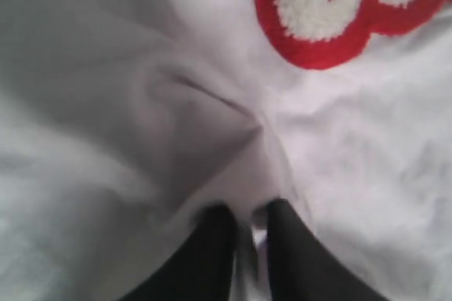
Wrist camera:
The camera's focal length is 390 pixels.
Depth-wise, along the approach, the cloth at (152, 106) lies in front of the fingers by 2.7 cm.
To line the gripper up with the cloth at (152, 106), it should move 3.3 cm to the left and 3.0 cm up.
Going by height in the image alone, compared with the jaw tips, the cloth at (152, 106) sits higher.
